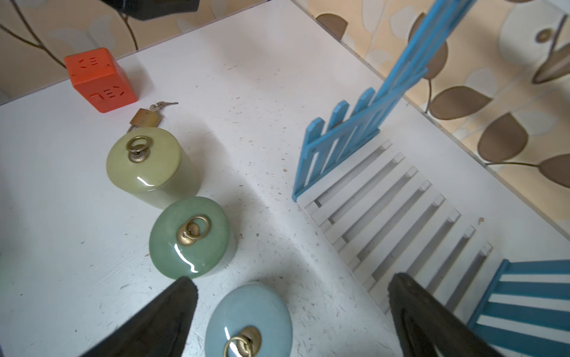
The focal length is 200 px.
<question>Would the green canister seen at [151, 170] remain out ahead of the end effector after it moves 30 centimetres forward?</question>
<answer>no</answer>
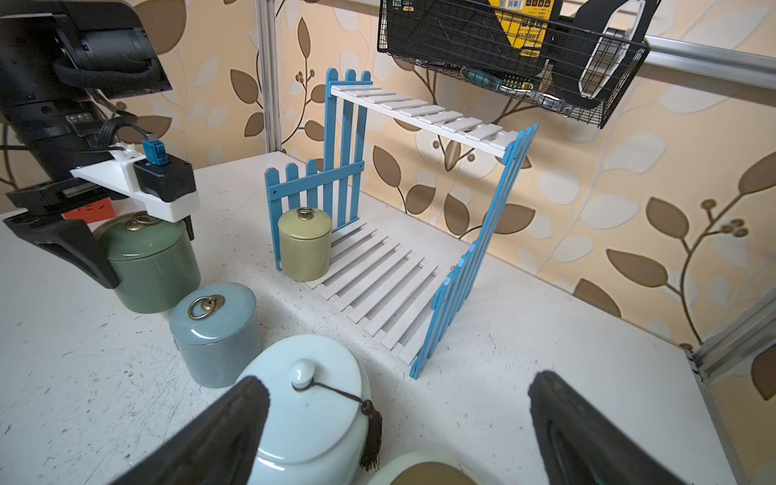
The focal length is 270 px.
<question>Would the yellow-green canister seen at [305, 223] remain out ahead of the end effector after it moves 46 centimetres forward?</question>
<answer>no</answer>
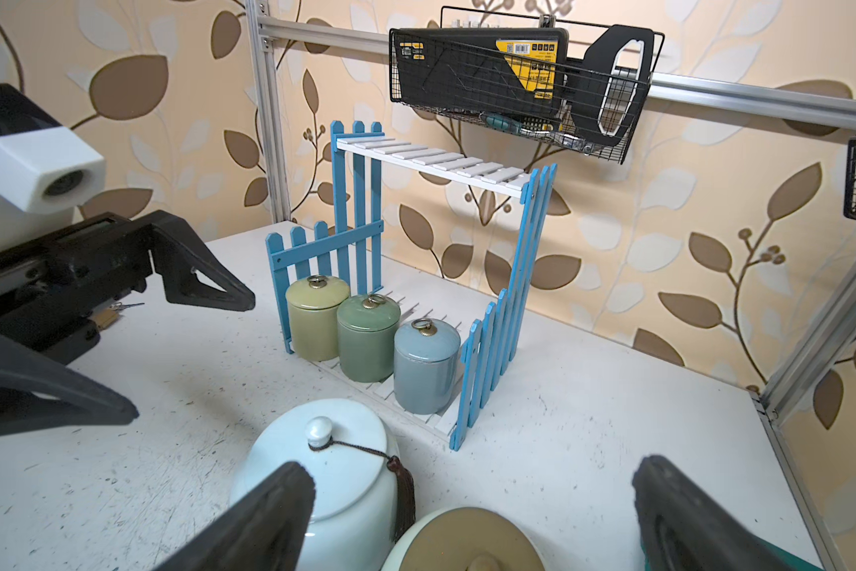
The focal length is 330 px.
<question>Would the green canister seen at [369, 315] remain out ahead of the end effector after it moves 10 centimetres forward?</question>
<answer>yes</answer>
